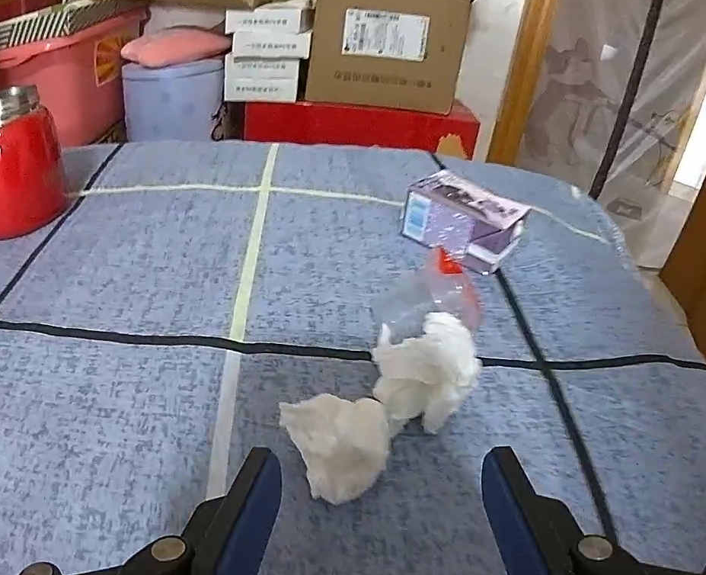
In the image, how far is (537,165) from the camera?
123.9 centimetres

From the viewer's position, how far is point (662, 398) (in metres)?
0.21

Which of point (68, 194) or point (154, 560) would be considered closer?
point (154, 560)

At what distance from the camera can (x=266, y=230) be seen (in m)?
0.30

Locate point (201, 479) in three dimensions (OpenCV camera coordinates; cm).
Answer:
(-5.8, 7.0, 15.8)

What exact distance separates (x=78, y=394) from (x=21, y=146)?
20.0 centimetres

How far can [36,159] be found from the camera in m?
0.27

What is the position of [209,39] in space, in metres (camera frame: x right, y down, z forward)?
(-0.239, -0.410, 0.668)

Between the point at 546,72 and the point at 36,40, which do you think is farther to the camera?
the point at 546,72

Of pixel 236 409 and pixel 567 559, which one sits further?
pixel 236 409

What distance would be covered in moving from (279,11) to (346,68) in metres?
0.14

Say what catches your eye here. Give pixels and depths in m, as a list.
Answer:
- red jar (13, 168): 0.258 m
- blue checked table (85, 412): 0.173 m
- purple box (466, 221): 0.280 m

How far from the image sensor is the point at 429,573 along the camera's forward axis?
0.14m

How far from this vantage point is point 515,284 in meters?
0.28

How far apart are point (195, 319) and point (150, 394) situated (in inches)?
2.03

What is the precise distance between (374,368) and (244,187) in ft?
0.65

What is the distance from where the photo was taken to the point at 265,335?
224mm

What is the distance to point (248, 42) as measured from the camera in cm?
63.6
